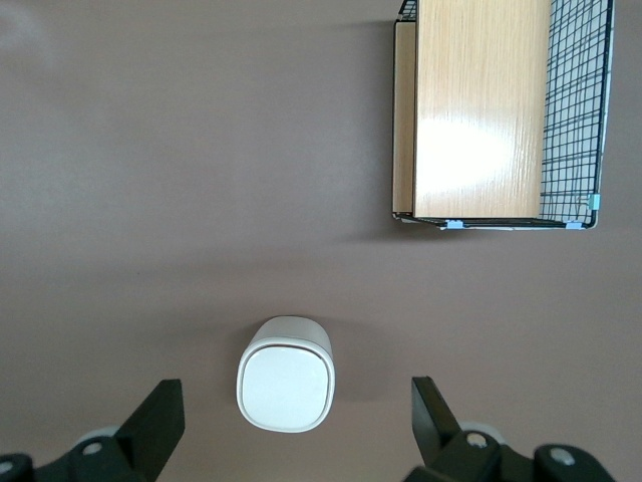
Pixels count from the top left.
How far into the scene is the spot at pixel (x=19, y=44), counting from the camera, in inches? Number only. 23.8
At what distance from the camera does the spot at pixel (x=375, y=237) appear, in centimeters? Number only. 64.3
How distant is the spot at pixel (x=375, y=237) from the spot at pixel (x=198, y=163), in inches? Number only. 12.4
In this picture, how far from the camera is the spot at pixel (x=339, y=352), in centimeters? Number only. 66.3
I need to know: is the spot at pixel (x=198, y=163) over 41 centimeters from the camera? yes
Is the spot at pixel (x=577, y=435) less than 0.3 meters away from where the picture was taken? no
